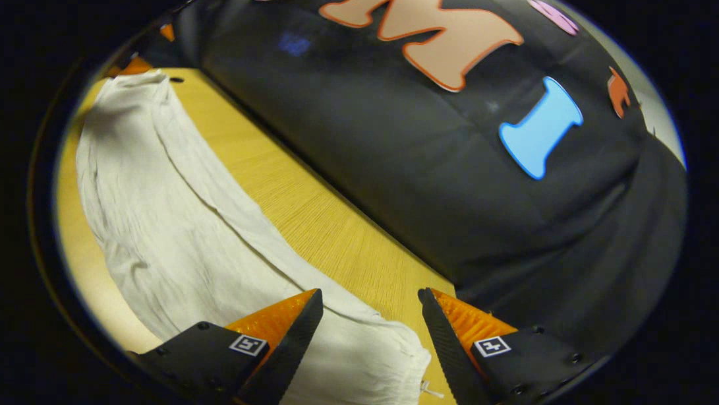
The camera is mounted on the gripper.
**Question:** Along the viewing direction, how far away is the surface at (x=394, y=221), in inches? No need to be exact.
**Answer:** 19 in

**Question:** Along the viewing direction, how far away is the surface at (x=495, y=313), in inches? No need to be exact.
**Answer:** 19 in

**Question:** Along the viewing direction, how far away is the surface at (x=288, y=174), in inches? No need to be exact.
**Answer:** 16 in

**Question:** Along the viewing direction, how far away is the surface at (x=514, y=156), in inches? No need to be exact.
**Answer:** 15 in

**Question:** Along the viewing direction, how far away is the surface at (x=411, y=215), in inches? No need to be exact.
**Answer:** 18 in

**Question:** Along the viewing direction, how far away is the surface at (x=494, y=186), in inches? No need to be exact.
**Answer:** 16 in

